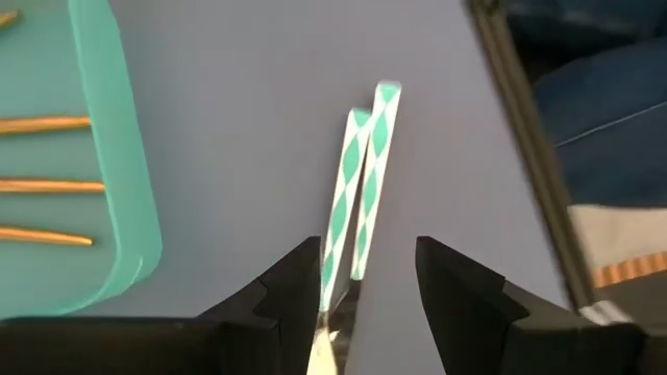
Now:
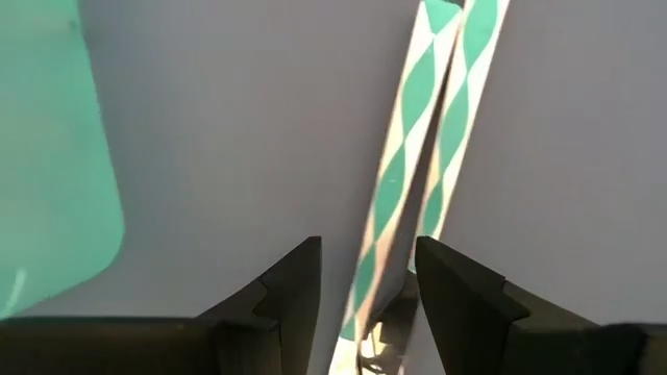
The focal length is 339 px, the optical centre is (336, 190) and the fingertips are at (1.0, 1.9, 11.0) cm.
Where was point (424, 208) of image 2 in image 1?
[357, 238]
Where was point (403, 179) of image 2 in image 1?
[345, 215]
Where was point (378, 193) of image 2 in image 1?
[332, 220]
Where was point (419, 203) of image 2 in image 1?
[354, 234]
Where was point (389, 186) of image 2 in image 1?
[337, 217]
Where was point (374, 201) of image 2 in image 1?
[330, 224]
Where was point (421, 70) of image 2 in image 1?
[352, 148]
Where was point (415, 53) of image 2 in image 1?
[348, 138]
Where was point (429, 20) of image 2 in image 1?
[356, 119]
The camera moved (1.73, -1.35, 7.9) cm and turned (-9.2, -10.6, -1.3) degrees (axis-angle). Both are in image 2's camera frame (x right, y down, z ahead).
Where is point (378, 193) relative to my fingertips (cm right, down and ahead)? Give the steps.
In image 1: (332, 220)
Lens distortion: small
With the camera's turn undone = (332, 220) rotated by (9.2, 10.6, 1.3) degrees = (395, 166)
Shift in y = 166 − 193 = -27 px
Pixels from centre = 166 − 190 = -24 px
Depth = (focal length × move down − pixels from centre × move ahead) / shift = (339 × (-1.35) − (-24) × 7.9) / (-27) = (-457.65 − (-189.6)) / (-27) = -268.05 / (-27) = 9.9 cm
Right of the camera = (x − centre x) × depth / focal length = (378 − 336) × 9.9 / 339 = 1.2 cm
Down from the camera = (y − centre y) × depth / focal length = (193 − 190) × 9.9 / 339 = 0.1 cm
Offset = (right, down, depth) − fingertips = (1.2, 0.1, 9.9) − (1.0, 1.9, 11.0) = (0.2, -1.8, -1.1) cm
Is that point where the fingertips would close? no
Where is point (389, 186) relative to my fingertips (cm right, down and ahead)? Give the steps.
In image 1: (337, 217)
Lens distortion: small
With the camera's turn undone = (337, 217) rotated by (9.2, 10.6, 1.3) degrees = (401, 163)
Shift in y = 163 − 186 = -23 px
Pixels from centre = 163 − 190 = -27 px
Depth = (focal length × move down − pixels from centre × move ahead) / shift = (339 × (-1.35) − (-27) × 7.9) / (-23) = (-457.65 − (-213.3)) / (-23) = -244.35 / (-23) = 10.6 cm
Right of the camera = (x − centre x) × depth / focal length = (389 − 336) × 10.6 / 339 = 1.7 cm
Down from the camera = (y − centre y) × depth / focal length = (186 − 190) × 10.6 / 339 = -0.1 cm
Offset = (right, down, depth) − fingertips = (1.7, -0.1, 10.6) − (1.0, 1.9, 11.0) = (0.7, -2.0, -0.4) cm
Is that point where the fingertips would close? no
